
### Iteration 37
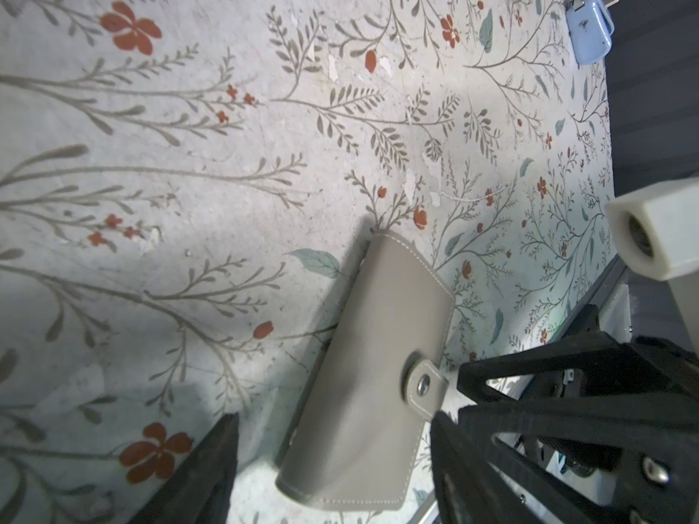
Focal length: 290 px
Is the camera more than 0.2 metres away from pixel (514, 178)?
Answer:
yep
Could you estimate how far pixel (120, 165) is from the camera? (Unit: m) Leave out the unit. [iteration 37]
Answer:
0.084
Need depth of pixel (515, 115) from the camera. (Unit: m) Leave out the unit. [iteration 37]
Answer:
0.249

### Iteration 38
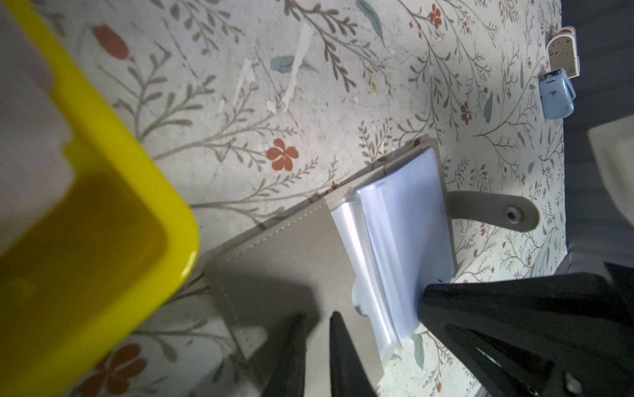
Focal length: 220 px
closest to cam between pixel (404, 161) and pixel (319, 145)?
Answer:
pixel (319, 145)
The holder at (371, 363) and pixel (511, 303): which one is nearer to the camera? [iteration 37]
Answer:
holder at (371, 363)
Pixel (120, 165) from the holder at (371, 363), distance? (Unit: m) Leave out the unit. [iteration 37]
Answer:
0.108

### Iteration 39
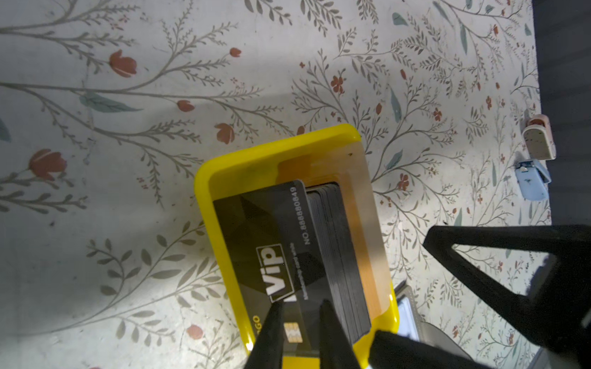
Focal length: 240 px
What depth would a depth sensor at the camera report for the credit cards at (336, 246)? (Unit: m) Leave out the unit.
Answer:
0.127
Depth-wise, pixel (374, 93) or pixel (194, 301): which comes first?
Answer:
pixel (194, 301)
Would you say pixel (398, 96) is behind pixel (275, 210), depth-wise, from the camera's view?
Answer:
yep

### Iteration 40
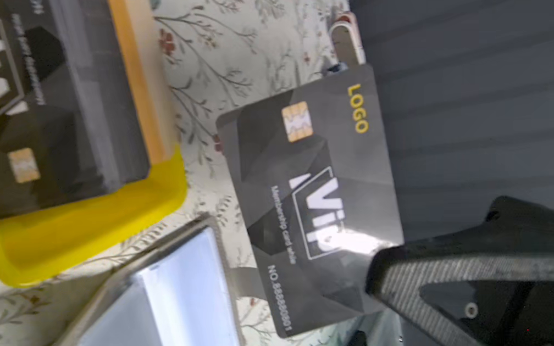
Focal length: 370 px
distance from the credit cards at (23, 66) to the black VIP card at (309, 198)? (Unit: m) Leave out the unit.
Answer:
0.110
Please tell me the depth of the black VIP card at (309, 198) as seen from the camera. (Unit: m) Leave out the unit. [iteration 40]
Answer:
0.136

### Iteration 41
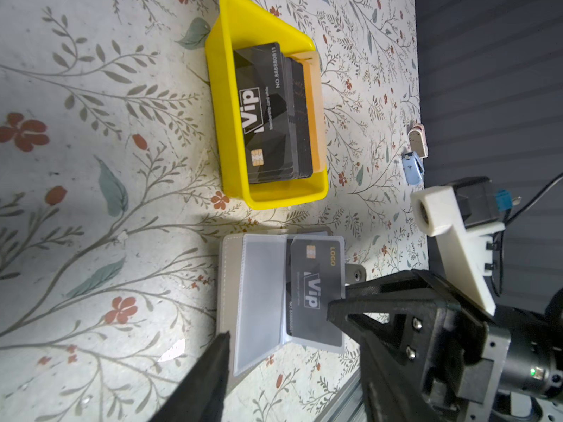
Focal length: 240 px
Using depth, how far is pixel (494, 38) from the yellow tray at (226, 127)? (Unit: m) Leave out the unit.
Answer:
0.662
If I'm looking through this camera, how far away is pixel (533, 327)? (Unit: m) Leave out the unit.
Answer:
0.156
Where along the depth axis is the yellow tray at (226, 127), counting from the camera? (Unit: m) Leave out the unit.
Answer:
0.164
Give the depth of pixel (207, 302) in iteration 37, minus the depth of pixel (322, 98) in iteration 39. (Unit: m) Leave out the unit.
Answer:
-0.077

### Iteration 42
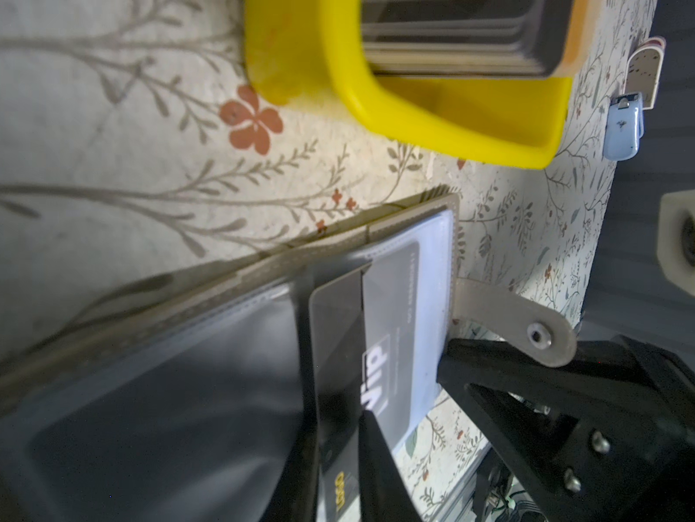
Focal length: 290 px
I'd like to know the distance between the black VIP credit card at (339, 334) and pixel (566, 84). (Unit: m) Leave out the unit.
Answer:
0.097
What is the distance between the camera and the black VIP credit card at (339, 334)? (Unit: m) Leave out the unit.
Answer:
0.089
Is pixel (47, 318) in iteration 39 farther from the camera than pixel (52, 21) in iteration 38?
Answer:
yep
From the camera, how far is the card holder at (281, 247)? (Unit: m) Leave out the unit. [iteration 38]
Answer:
0.096
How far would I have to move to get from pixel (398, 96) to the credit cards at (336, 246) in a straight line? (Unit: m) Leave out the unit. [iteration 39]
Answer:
0.162
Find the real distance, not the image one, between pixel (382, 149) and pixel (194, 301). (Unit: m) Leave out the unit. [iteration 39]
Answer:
0.178
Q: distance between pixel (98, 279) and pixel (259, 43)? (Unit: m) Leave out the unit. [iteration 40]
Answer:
0.241
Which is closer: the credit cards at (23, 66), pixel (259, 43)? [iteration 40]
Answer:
credit cards at (23, 66)
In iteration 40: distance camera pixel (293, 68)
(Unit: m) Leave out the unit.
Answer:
0.399
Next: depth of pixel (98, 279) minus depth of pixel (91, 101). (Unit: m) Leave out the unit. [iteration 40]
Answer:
0.044
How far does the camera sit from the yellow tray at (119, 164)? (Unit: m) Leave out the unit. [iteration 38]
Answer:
0.038
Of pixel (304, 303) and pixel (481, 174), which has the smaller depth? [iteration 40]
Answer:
pixel (304, 303)
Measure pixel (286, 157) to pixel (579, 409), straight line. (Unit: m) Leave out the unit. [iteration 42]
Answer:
0.137
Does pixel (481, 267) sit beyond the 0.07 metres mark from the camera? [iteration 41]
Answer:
yep
